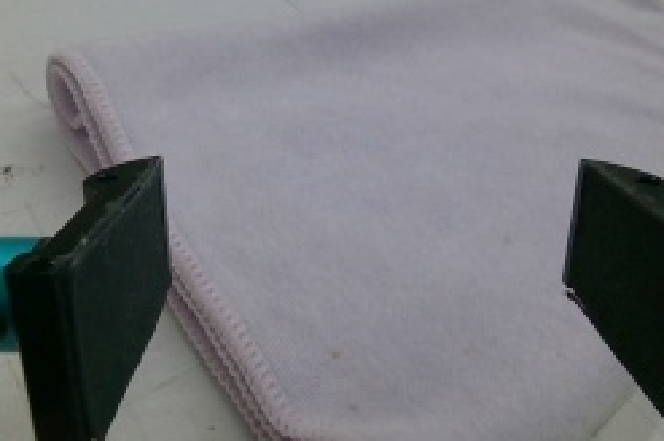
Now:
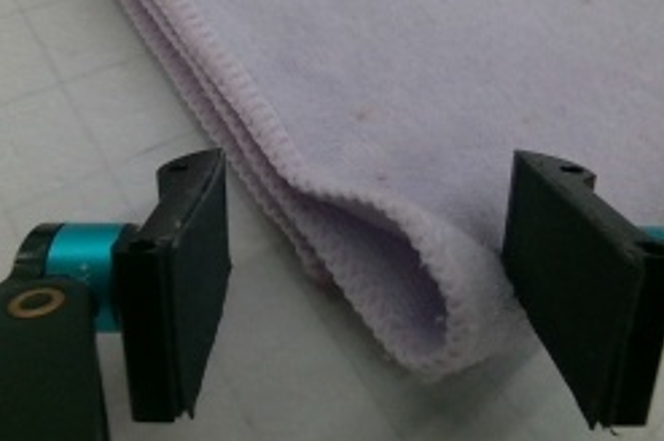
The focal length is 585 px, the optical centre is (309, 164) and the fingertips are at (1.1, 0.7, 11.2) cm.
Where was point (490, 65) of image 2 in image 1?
[435, 304]
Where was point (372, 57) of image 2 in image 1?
[341, 302]
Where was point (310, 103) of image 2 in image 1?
[294, 345]
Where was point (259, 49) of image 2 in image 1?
[253, 300]
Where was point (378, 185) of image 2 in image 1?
[351, 414]
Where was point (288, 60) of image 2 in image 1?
[277, 308]
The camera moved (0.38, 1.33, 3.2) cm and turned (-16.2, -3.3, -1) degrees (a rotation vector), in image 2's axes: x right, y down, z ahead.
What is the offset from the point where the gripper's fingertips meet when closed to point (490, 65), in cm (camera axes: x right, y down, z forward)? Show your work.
In image 1: (435, 304)
Lens distortion: small
With the camera's turn undone = (435, 304) rotated by (16.2, 3.3, 1) degrees = (466, 139)
Disparity in y = 139 - 65 = 74 px
Pixels from centre = 139 - 164 = -25 px
Depth = (focal length * move down - pixels from centre * move ahead) / disparity = (585 * 1.33 - (-25) * 3.2) / 74 = (778.05 - (-80)) / 74 = 858.05 / 74 = 11.6 cm
Right of the camera = (x - centre x) * depth / focal length = (490 - 309) * 11.6 / 585 = 3.6 cm
Down from the camera = (y - centre y) * depth / focal length = (65 - 164) * 11.6 / 585 = -2.0 cm
Offset = (right, down, depth) - fingertips = (3.6, -2.0, 11.6) - (1.1, 0.7, 11.2) = (2.5, -2.7, 0.4) cm
Between the fingers? no
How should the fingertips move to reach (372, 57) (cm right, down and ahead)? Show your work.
In image 1: (341, 302)
Lens distortion: small
With the camera's turn undone = (341, 302) rotated by (16.2, 3.3, 1) degrees = (373, 135)
Disparity in y = 135 - 57 = 78 px
Pixels from centre = 135 - 164 = -29 px
Depth = (focal length * move down - pixels from centre * move ahead) / disparity = (585 * 1.33 - (-29) * 3.2) / 78 = (778.05 - (-92.8)) / 78 = 870.85 / 78 = 11.2 cm
Right of the camera = (x - centre x) * depth / focal length = (372 - 309) * 11.2 / 585 = 1.2 cm
Down from the camera = (y - centre y) * depth / focal length = (57 - 164) * 11.2 / 585 = -2.0 cm
Offset = (right, down, depth) - fingertips = (1.2, -2.0, 11.2) - (1.1, 0.7, 11.2) = (0.1, -2.7, 0.0) cm
Between the fingers? no
